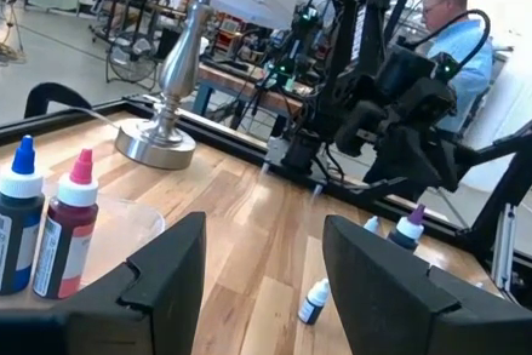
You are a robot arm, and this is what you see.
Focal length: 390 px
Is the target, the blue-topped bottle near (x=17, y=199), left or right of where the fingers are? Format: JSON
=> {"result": "left"}
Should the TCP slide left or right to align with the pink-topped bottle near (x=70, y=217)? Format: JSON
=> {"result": "left"}
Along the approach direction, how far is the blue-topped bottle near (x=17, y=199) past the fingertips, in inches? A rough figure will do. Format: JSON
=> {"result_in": 5}
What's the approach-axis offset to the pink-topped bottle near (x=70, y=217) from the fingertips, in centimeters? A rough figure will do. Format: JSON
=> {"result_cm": 15}
